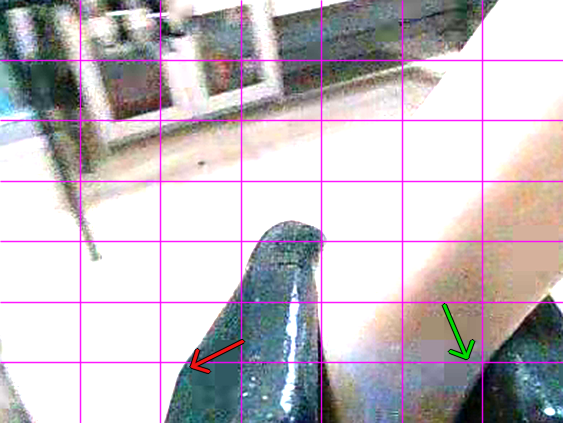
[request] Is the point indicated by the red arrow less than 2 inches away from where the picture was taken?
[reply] No
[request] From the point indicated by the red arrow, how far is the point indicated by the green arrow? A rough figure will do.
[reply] Approximately 1 inch.
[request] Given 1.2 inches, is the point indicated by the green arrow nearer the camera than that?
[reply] No
